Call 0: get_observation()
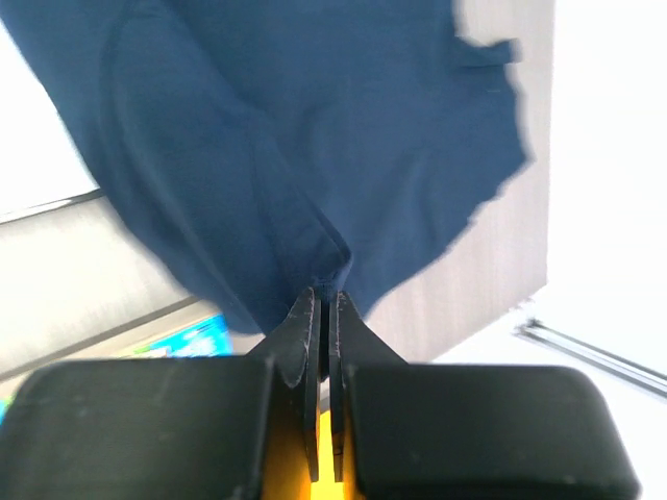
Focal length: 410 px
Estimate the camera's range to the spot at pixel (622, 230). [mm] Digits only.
526

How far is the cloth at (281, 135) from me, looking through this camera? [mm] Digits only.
325

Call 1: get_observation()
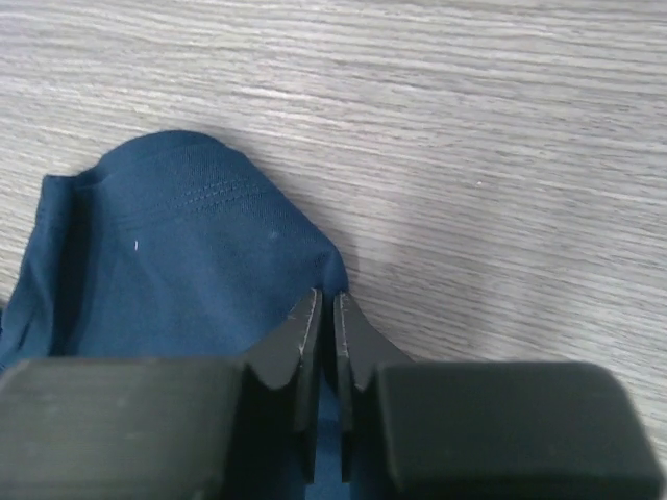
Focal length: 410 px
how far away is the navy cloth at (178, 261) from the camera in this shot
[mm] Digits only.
163

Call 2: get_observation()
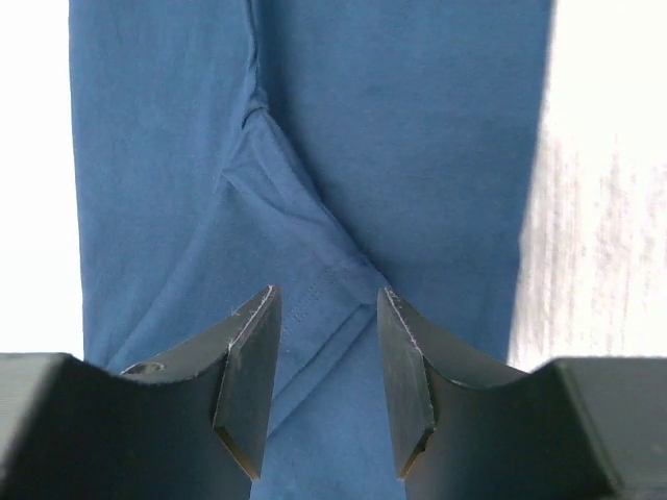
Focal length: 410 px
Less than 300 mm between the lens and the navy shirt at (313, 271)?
yes

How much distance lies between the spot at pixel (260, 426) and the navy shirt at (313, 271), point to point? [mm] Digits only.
104

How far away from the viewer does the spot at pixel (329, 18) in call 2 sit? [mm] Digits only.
191

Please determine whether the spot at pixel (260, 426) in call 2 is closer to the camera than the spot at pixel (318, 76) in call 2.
yes

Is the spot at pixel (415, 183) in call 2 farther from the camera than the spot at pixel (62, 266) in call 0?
no

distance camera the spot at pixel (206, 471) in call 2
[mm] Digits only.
72

